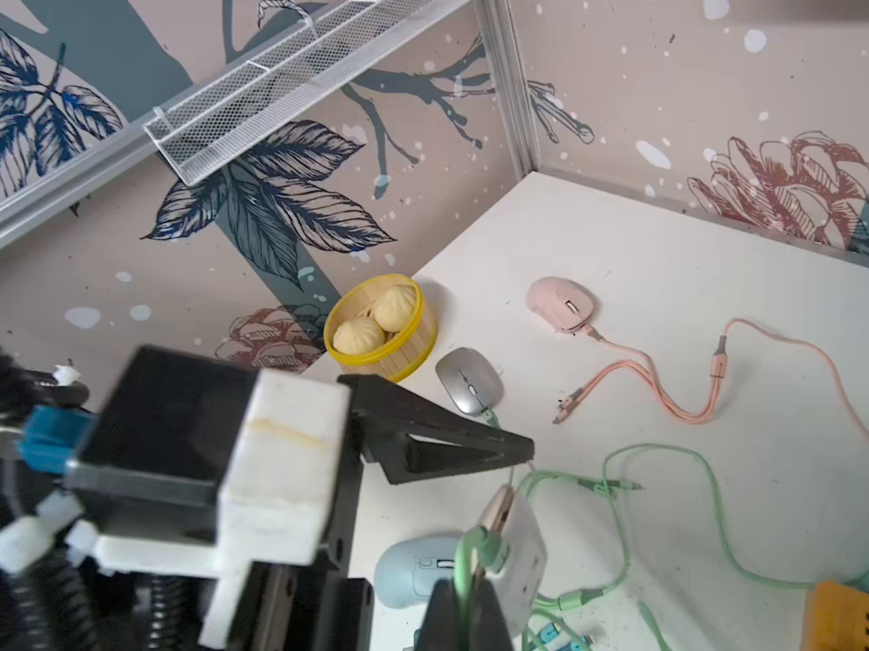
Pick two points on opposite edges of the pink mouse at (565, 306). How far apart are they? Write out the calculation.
Actual size ≈ 9.3 cm
Edge pixels: (535, 281), (586, 323)
Size in pixels = sqrt((586 - 535)^2 + (323 - 281)^2) = 66 px
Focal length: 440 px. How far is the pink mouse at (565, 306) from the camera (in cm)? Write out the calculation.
Depth = focal length * actual size / size in pixels = 440 * 9.3 / 66 = 62.0 cm
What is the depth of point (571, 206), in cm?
76.1
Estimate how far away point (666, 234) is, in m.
0.650
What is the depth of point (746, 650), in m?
0.352
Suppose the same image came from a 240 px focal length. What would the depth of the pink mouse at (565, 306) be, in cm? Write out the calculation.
Depth = focal length * actual size / size in pixels = 240 * 9.3 / 66 = 33.8 cm
